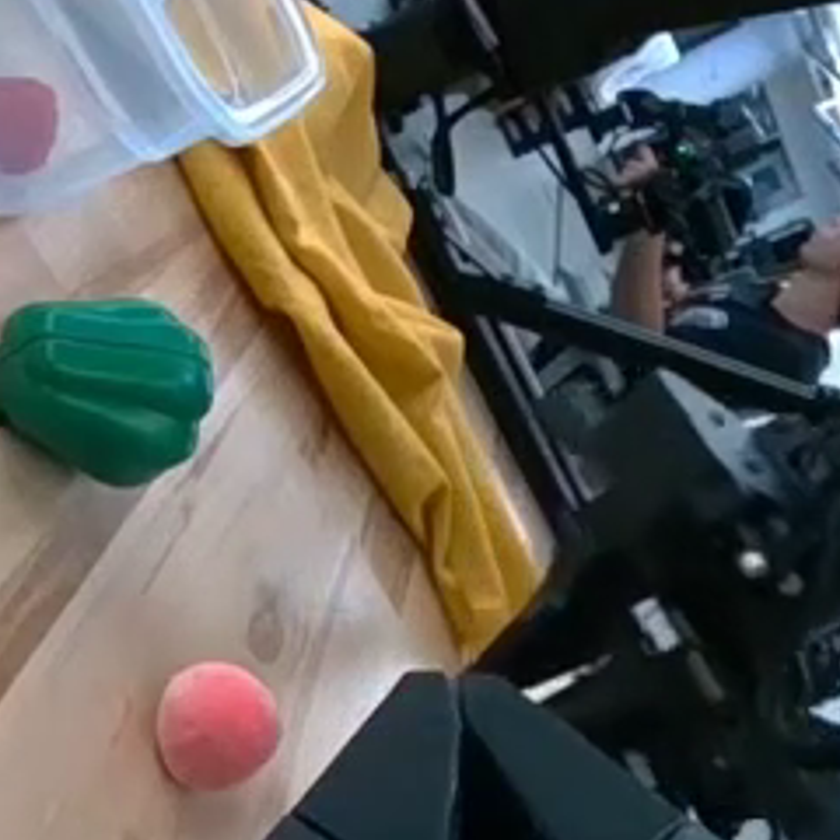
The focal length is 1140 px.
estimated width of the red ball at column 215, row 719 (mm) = 32
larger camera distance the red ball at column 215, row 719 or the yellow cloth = yellow cloth
